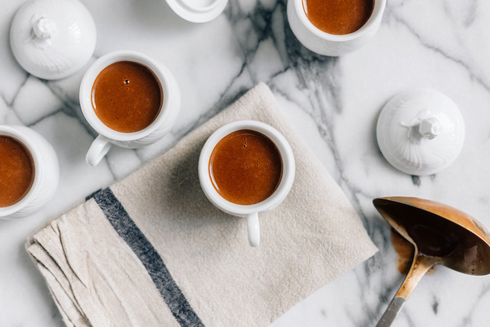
- What distance is the ceramic lid at x=420, y=132 from the camera at?
- Around 42.5 centimetres.
- What distance is the cup handle at x=253, y=229 from the camera at?
- Around 40.6 centimetres.
- What distance is point x=24, y=56 from the camera at?
- Around 43.9 centimetres.
- What distance is the white ceramic cup at x=259, y=205 from the camera at?
- Around 41.1 centimetres.
- What distance is point x=303, y=152 from the camera at?
- Around 44.7 centimetres.
